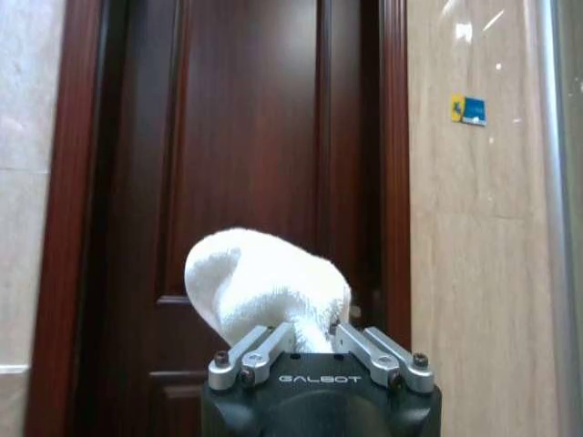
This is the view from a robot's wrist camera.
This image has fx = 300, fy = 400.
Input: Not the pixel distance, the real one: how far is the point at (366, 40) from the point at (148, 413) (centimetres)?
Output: 96.0 cm.
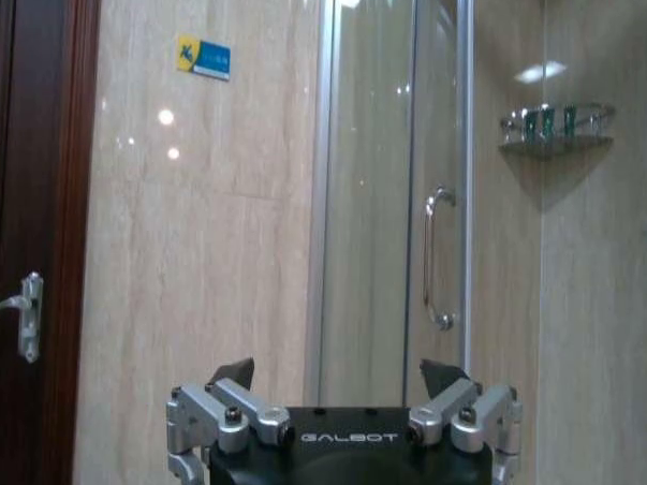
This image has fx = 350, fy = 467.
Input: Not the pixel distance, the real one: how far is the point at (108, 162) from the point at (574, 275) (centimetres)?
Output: 133.2 cm.
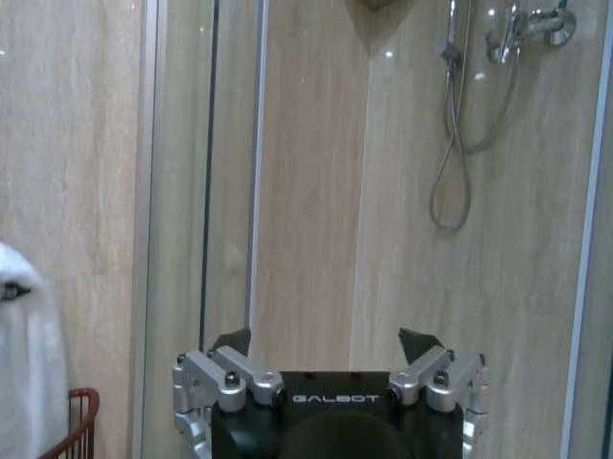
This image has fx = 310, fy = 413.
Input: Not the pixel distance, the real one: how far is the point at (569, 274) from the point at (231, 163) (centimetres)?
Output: 86.5 cm.
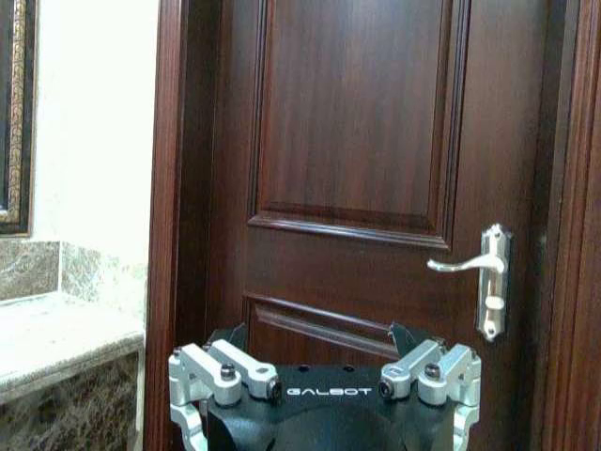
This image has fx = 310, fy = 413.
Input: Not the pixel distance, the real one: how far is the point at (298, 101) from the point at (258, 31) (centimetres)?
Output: 17.2 cm.
